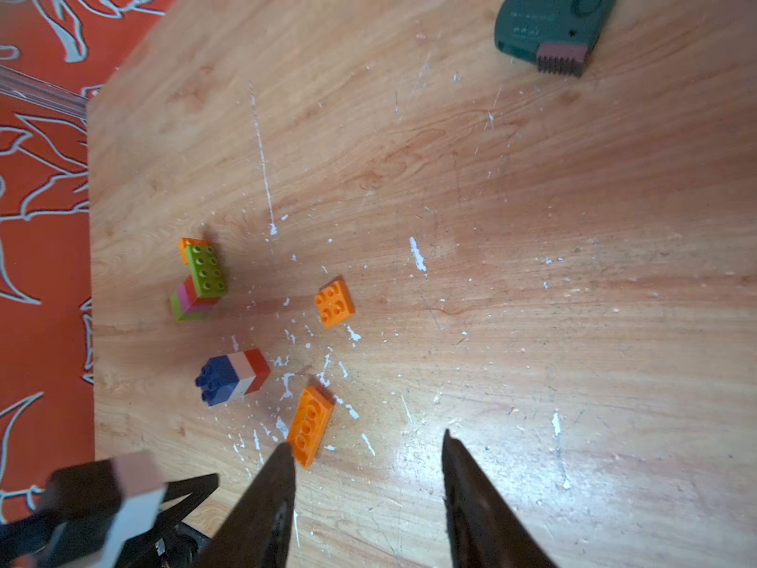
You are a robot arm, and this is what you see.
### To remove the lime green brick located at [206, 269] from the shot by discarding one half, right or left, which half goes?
Left.

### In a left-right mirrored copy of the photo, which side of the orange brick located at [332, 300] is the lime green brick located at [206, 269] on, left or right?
Right.

